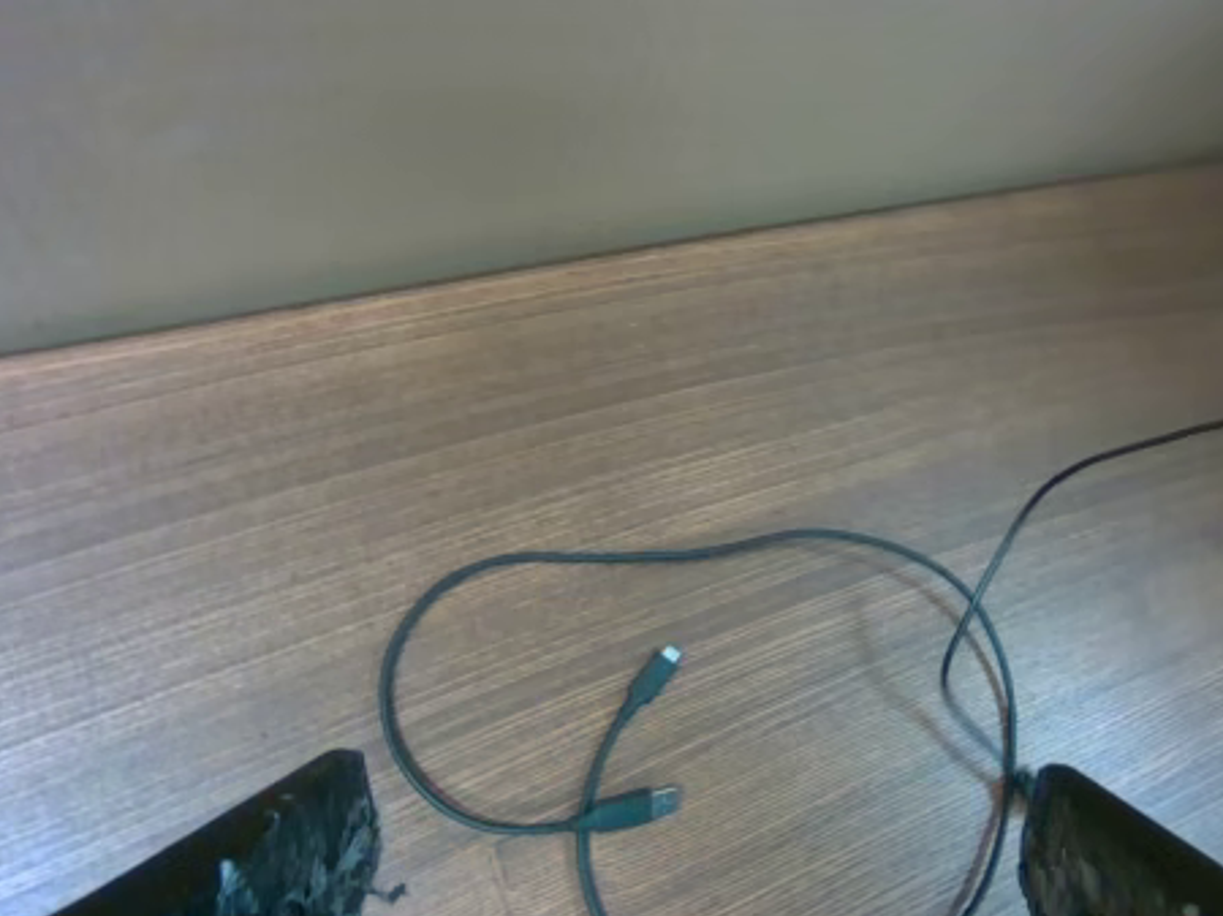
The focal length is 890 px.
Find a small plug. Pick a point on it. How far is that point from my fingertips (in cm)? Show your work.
Where the fingertips would meet: at (701, 804), depth ≈ 9.5 cm
Small plug: at (640, 805), depth ≈ 38.2 cm
Forward = object depth - fingertip depth = 38.2 - 9.5 = 28.7 cm
Right of the fingertips ≈ -3.0 cm
Down from the fingertips ≈ 10.2 cm
Total distance = sqrt(forward^2 + right^2 + down^2) = sqrt(28.7^2 + (-3.0)^2 + 10.2^2) = 30.6 cm
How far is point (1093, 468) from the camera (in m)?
0.55
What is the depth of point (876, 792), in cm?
41.8
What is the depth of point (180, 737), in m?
0.35
